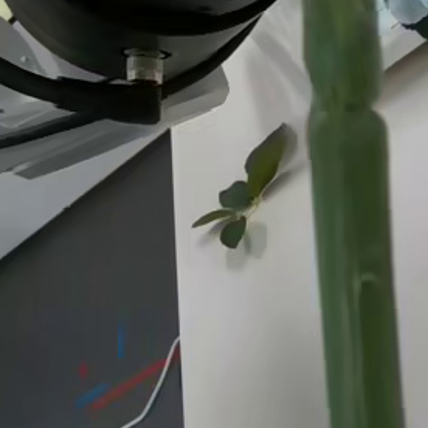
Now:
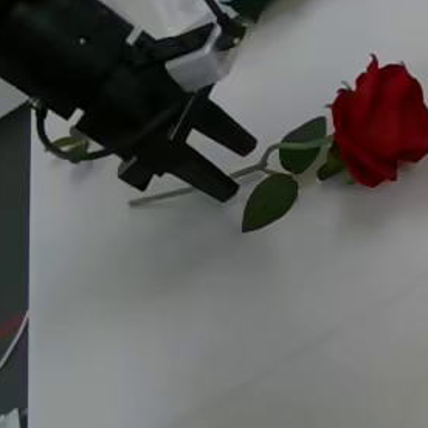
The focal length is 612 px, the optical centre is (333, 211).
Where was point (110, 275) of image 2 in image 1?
[292, 416]
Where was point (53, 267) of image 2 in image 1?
[212, 391]
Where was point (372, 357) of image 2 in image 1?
out of view
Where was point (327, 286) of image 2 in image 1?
out of view
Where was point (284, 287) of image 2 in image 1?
out of view
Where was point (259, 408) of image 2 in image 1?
out of view
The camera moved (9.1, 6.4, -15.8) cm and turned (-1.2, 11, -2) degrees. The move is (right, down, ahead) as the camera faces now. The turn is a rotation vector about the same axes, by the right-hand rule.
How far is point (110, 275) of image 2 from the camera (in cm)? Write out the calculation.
In image 1: (292, 416)
Lens distortion: small
Corrected for the turn = (292, 416) rotated by (1.2, -11, 2) degrees = (164, 405)
Parallax in y = 405 − 275 = 130 px
Pixels from centre = 405 − 211 = 194 px
Depth = (focal length × move down − pixels from centre × move ahead) / parallax = (612 × 6.4 − 194 × (-15.8)) / 130 = (3916.8 − (-3065.2)) / 130 = 6982 / 130 = 53.7 cm
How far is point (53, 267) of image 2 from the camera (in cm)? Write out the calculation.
In image 1: (212, 391)
Lens distortion: small
Corrected for the turn = (212, 391) rotated by (1.2, -11, 2) degrees = (78, 381)
Parallax in y = 381 − 267 = 114 px
Pixels from centre = 381 − 211 = 170 px
Depth = (focal length × move down − pixels from centre × move ahead) / parallax = (612 × 6.4 − 170 × (-15.8)) / 114 = (3916.8 − (-2686)) / 114 = 6602.8 / 114 = 57.9 cm
